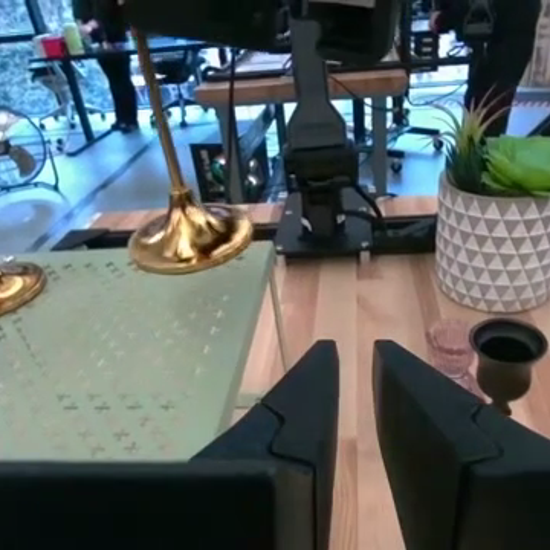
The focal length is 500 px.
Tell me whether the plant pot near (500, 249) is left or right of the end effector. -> right
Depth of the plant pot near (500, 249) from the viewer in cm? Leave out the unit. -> 47.8
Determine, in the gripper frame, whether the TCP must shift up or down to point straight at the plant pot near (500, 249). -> down
